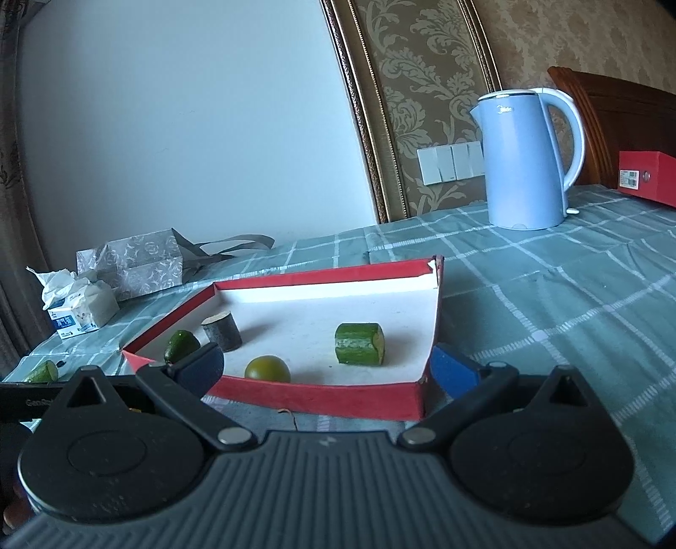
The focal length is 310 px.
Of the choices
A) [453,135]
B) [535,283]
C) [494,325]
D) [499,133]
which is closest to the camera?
[494,325]

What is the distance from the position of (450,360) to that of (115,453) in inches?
4.30

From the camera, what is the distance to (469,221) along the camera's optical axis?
0.544 m

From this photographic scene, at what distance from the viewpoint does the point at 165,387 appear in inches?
2.90

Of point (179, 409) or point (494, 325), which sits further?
point (494, 325)

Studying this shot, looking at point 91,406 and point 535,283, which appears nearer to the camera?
point 91,406

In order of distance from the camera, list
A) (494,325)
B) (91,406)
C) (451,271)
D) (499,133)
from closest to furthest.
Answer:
(91,406), (494,325), (451,271), (499,133)

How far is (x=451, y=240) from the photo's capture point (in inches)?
18.63

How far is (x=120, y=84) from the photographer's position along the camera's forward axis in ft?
2.314

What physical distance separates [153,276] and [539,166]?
0.742m

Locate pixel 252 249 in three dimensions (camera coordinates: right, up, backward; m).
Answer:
(-0.176, 0.047, -0.740)

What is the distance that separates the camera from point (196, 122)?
0.746 meters

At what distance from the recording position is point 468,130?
679mm

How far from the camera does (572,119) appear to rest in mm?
348

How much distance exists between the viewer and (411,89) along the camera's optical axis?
654mm

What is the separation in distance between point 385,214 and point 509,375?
69.2cm

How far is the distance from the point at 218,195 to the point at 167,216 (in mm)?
181

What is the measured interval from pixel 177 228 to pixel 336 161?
0.495m

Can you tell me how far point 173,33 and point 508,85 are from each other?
982mm

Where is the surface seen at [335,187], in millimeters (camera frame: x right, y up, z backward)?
(22, 206, -781)

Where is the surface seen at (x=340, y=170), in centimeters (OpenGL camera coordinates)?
(3.6, 24.7, -76.6)

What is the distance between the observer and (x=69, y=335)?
467 mm

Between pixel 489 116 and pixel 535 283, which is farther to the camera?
pixel 489 116
